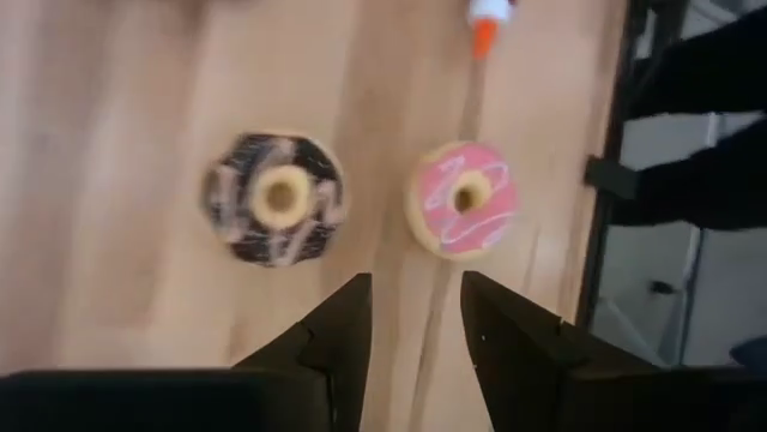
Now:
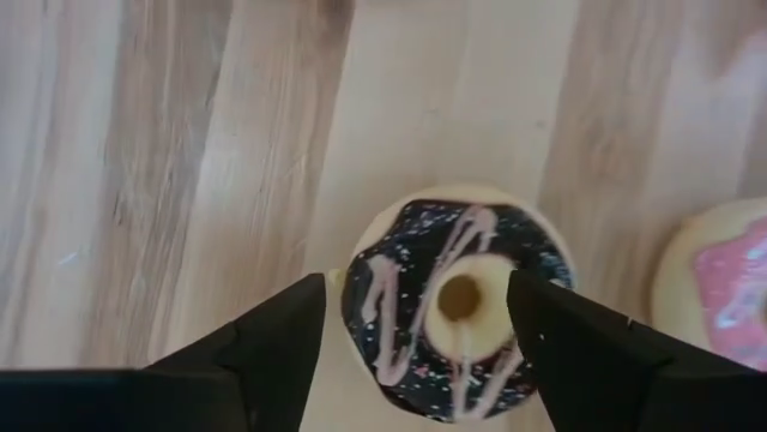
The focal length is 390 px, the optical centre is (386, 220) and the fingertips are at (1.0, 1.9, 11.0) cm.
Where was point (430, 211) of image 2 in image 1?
[254, 140]
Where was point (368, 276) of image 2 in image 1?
[217, 176]
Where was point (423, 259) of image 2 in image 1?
[251, 167]
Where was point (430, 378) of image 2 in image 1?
[255, 236]
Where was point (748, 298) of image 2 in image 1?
[442, 192]
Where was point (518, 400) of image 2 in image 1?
[316, 251]
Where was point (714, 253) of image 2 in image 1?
[426, 169]
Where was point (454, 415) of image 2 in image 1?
[272, 260]
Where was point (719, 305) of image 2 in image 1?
[426, 196]
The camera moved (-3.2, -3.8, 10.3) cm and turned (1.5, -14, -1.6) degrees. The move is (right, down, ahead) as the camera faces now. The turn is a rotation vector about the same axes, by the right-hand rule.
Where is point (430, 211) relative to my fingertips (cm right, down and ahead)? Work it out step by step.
In image 1: (254, 140)
Lens distortion: small
With the camera's turn undone = (254, 140) rotated by (-1.5, 14, 1.6) degrees = (356, 152)
Shift in x = 356 - 430 = -74 px
Pixels from centre = 356 - 386 = -30 px
Depth = (focal length * move right - pixels from centre * move ahead) / shift = (390 * (-3.2) - (-30) * 10.3) / (-74) = (-1248 - (-309)) / (-74) = -939 / (-74) = 12.7 cm
Right of the camera = (x - centre x) * depth / focal length = (430 - 386) * 12.7 / 390 = 1.4 cm
Down from the camera = (y - centre y) * depth / focal length = (211 - 220) * 12.7 / 390 = -0.3 cm
Offset = (right, down, depth) - fingertips = (1.4, -0.3, 12.7) - (1.0, 1.9, 11.0) = (0.4, -2.2, 1.7) cm
Between the fingers? no
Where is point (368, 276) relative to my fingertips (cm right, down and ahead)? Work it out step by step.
In image 1: (217, 176)
Lens distortion: small
With the camera's turn undone = (217, 176) rotated by (-1.5, 14, 1.6) degrees = (323, 186)
Shift in y = 186 - 276 = -90 px
Pixels from centre = 186 - 220 = -34 px
Depth = (focal length * move down - pixels from centre * move ahead) / shift = (390 * (-3.8) - (-34) * 10.3) / (-90) = (-1482 - (-350.2)) / (-90) = -1131.8 / (-90) = 12.6 cm
Right of the camera = (x - centre x) * depth / focal length = (368 - 386) * 12.6 / 390 = -0.6 cm
Down from the camera = (y - centre y) * depth / focal length = (276 - 220) * 12.6 / 390 = 1.8 cm
Offset = (right, down, depth) - fingertips = (-0.6, 1.8, 12.6) - (1.0, 1.9, 11.0) = (-1.6, -0.1, 1.6) cm
Between the fingers? no
